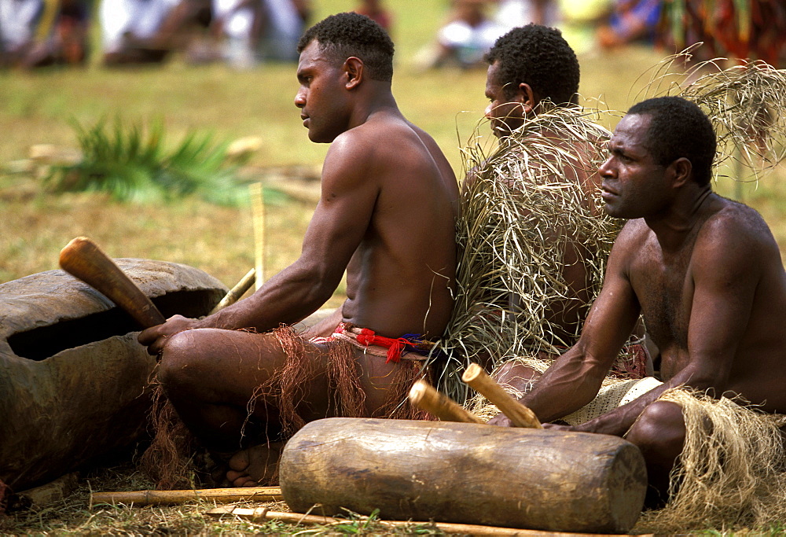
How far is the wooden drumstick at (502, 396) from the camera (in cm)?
527.7
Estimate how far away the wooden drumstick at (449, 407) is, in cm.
531.2
